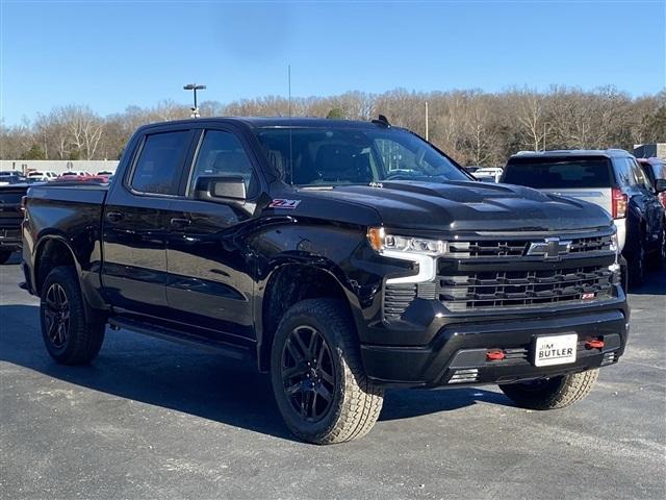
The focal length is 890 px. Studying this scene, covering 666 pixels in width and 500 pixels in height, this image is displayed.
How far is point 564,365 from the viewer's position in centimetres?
505

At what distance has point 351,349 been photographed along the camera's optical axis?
197 inches

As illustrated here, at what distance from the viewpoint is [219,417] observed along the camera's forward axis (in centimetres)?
600

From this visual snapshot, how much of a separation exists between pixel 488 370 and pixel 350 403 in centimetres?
80

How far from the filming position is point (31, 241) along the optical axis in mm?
8141

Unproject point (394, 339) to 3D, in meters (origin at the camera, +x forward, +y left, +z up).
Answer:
(4.75, -0.33, -0.47)

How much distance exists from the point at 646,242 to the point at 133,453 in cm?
944

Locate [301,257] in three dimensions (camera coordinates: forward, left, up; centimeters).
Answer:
(521, 19, -5)

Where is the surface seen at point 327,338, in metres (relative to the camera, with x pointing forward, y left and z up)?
(5.07, 0.03, -0.50)

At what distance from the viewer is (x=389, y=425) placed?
5.75 meters

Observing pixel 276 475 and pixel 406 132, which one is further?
pixel 406 132

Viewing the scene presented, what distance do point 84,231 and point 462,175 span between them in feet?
10.3

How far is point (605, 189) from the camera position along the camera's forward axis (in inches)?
447

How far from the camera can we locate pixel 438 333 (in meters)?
4.71

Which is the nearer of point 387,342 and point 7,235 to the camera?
point 387,342

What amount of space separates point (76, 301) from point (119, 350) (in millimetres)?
1050

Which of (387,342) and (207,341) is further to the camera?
(207,341)

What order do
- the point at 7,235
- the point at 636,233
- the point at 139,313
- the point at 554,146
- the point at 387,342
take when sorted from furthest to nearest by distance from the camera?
the point at 554,146
the point at 7,235
the point at 636,233
the point at 139,313
the point at 387,342

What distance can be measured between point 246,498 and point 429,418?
6.06ft

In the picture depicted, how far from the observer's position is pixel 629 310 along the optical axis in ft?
18.0

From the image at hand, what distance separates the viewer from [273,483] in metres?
4.66

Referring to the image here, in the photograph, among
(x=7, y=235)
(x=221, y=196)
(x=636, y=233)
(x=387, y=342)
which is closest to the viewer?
(x=387, y=342)

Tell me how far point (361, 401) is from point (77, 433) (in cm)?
191
